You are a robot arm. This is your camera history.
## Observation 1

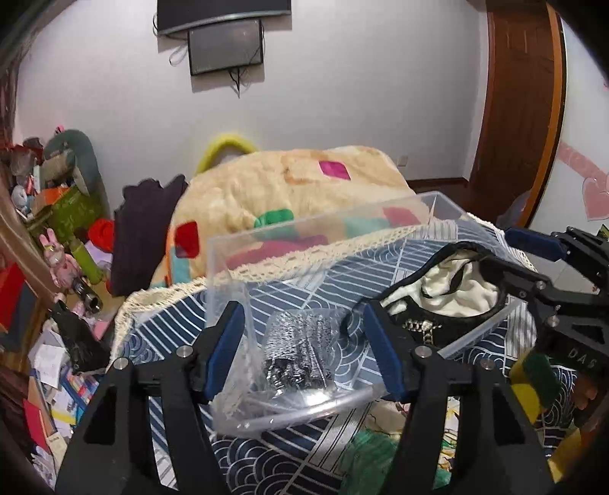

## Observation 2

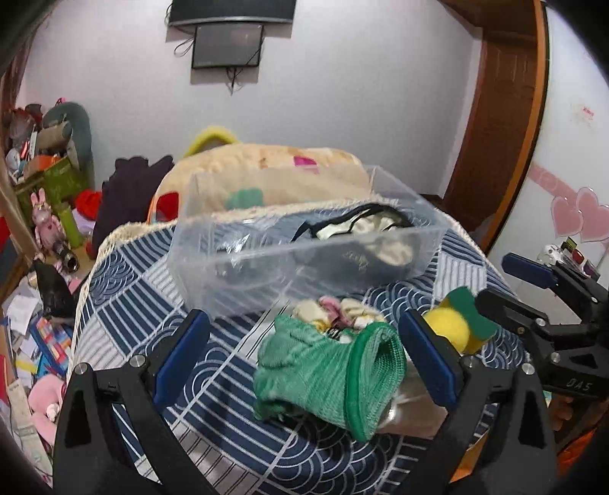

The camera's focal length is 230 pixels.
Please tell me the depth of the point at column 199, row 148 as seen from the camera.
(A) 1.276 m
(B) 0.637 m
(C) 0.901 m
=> A
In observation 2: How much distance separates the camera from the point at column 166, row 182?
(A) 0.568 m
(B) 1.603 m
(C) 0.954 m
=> A
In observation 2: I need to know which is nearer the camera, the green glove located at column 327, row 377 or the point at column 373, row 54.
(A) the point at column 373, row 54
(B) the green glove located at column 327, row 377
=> B
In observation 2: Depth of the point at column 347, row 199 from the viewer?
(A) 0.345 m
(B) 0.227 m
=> A
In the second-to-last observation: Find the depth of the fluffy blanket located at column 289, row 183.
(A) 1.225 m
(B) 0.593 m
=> B
